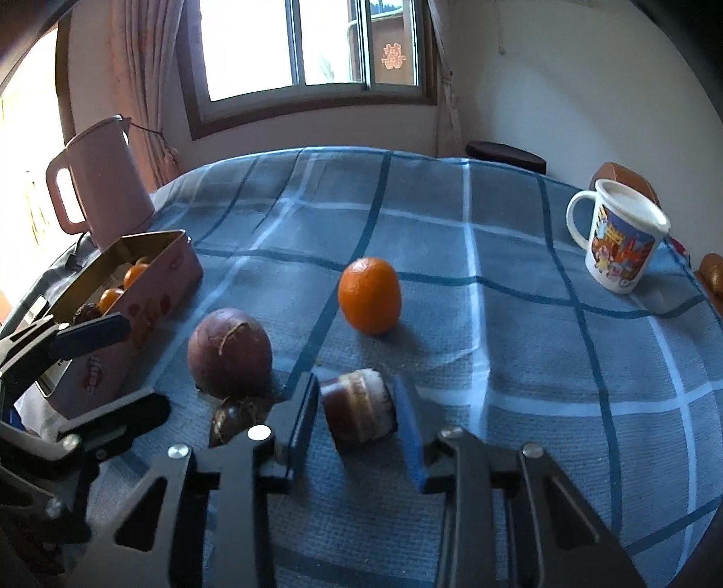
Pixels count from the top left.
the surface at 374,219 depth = 29 cm
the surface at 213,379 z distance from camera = 12 cm
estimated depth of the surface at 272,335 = 18 cm
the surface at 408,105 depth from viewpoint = 158 cm
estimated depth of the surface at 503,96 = 150 cm
